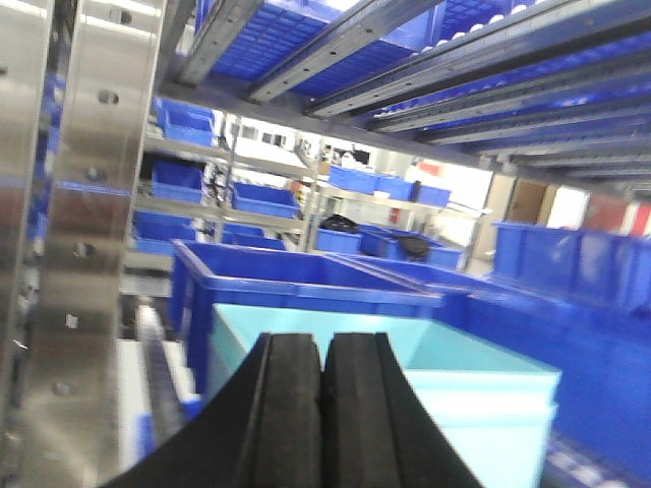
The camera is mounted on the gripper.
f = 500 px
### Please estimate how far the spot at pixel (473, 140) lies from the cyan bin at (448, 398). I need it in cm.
95.3 centimetres

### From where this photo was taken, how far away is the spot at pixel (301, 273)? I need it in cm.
105.2 centimetres

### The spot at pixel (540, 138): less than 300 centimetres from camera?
yes

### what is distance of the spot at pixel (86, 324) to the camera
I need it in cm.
35.8 centimetres

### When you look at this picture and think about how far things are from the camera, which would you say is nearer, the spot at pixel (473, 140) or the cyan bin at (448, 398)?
the cyan bin at (448, 398)

